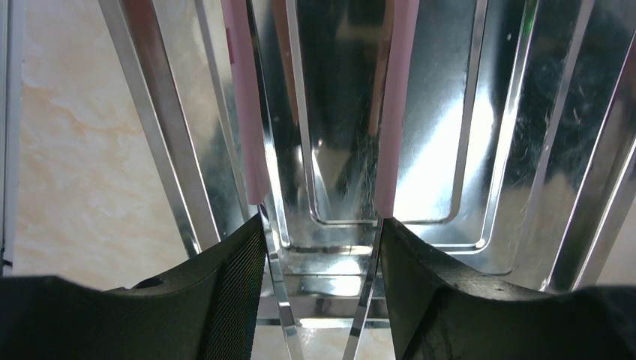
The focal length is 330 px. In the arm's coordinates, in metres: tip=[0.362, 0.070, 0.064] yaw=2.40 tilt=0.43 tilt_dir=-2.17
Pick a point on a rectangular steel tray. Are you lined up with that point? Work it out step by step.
Rectangular steel tray: at (465, 112)
Where the gripper would land: (328, 179)
Offset right in the image ≈ 0.070 m
Offset up in the image ≈ 0.042 m
Image right, in the arm's axes = (cos(yaw), sin(yaw)) = (cos(2.40), sin(2.40)) = (-0.737, 0.675)
Image up, in the arm's axes = (-sin(yaw), cos(yaw)) = (-0.675, -0.737)
Move = offset right × image right + offset up × image up = 0.070 × (-0.737, 0.675) + 0.042 × (-0.675, -0.737) = (-0.080, 0.016) m
Target = tip + move = (0.362, 0.070) + (-0.080, 0.016) = (0.282, 0.086) m
Length of the move = √((-0.080)² + 0.016²) = 0.082 m
Lined up (within 0.02 m)? 0.082 ≥ 0.02, so no
